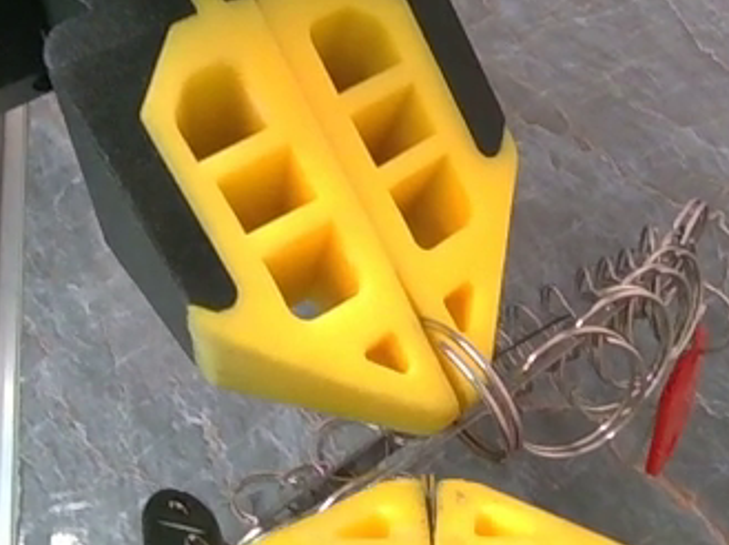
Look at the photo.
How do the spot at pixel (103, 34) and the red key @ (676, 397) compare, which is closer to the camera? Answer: The spot at pixel (103, 34).
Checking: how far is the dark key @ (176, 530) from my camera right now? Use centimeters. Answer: Roughly 24.6cm.
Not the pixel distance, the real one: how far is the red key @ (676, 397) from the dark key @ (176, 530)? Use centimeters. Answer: Roughly 14.8cm.
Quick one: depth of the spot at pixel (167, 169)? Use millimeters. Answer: Roughly 104mm.
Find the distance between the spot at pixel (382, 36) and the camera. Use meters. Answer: Roughly 0.115m.
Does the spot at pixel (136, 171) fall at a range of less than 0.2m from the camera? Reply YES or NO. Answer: YES.
